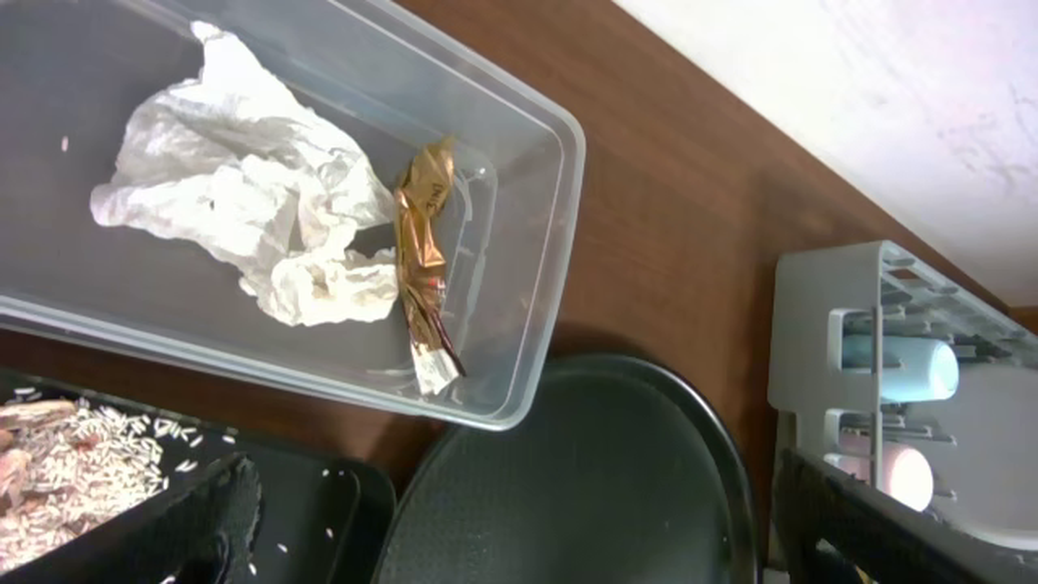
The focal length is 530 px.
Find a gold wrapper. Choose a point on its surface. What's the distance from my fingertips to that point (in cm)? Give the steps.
Where the fingertips would meet: at (514, 479), depth ≈ 9.5 cm
Gold wrapper: at (427, 180), depth ≈ 32.9 cm
Ahead = object depth - fingertip depth = 32.9 - 9.5 = 23.4 cm
Right of the fingertips ≈ -5.7 cm
Down from the fingertips ≈ -10.4 cm
Straight-line distance = sqrt(ahead^2 + right^2 + down^2) = sqrt(23.4^2 + (-5.7)^2 + (-10.4)^2) = 26.2 cm
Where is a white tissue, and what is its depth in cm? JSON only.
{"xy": [235, 164], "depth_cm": 26.3}
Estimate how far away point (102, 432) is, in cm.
25.9
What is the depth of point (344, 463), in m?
0.315
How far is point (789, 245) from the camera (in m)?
0.595
